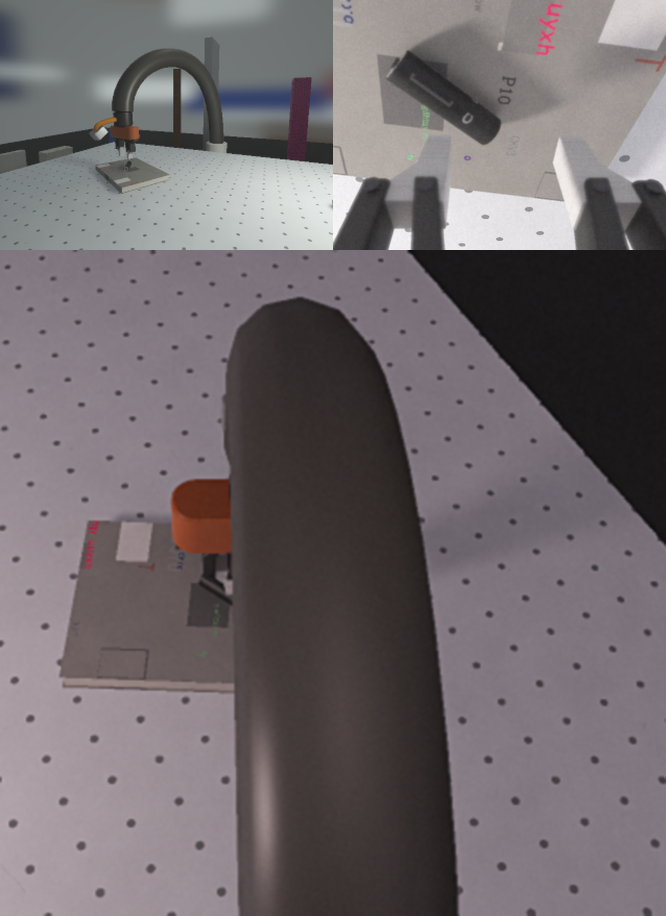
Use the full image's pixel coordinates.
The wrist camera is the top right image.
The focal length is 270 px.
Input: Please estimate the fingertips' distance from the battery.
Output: 3.1 cm.
